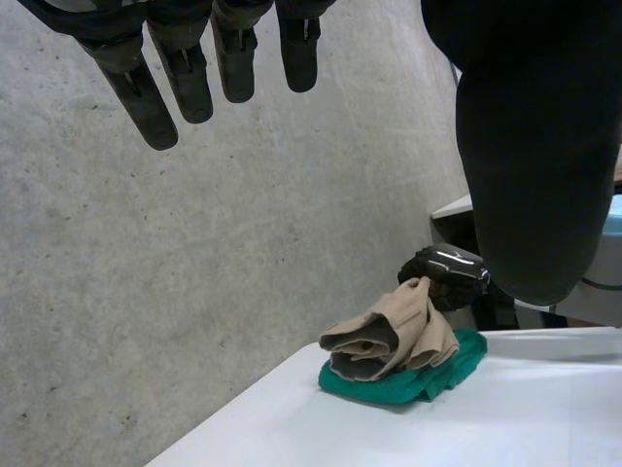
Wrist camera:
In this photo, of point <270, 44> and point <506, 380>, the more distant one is point <270, 44>.
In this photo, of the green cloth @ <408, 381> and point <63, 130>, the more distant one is point <63, 130>.
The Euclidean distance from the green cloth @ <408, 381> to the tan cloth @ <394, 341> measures 2.3 inches.
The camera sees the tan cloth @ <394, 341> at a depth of 21.0 inches.
